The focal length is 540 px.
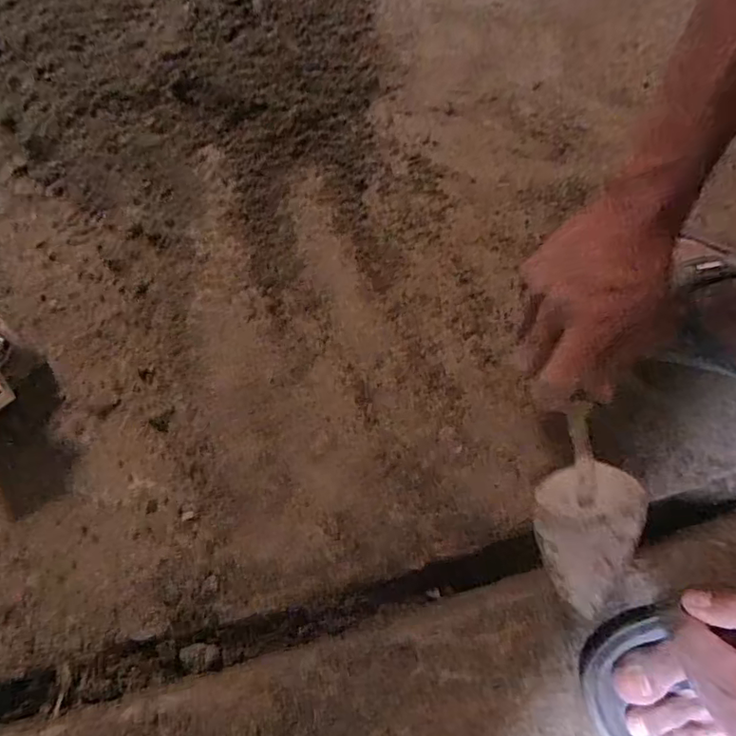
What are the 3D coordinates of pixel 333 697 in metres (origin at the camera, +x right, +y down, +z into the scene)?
(-0.026, 0.240, 0.376)

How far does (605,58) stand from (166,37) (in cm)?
41.7

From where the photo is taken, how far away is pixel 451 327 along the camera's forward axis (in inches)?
19.17

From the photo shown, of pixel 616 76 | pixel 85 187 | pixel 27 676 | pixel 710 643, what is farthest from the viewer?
pixel 616 76

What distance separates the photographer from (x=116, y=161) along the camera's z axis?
500 mm

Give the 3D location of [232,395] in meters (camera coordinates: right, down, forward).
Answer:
(-0.118, 0.025, 0.457)

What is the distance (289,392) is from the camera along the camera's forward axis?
0.462 metres

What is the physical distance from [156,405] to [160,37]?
0.349 meters

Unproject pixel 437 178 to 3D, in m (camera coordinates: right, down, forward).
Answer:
(0.060, -0.172, 0.528)

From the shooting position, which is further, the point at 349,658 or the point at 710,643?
the point at 349,658

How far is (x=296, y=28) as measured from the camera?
547 mm

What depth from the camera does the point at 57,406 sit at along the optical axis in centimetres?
43.6

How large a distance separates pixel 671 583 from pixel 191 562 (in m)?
0.368

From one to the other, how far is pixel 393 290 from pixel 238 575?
275mm

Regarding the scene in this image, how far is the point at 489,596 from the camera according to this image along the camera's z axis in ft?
1.423

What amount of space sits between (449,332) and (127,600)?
34.7 centimetres

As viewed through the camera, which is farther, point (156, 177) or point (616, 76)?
point (616, 76)

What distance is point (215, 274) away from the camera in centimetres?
48.4

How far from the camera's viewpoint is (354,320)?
18.92 inches

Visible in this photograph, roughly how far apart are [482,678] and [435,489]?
14.2cm

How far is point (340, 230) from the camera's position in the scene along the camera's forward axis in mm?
505

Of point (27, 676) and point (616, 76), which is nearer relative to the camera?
point (27, 676)

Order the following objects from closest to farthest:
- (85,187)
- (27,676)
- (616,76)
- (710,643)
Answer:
(710,643) < (27,676) < (85,187) < (616,76)
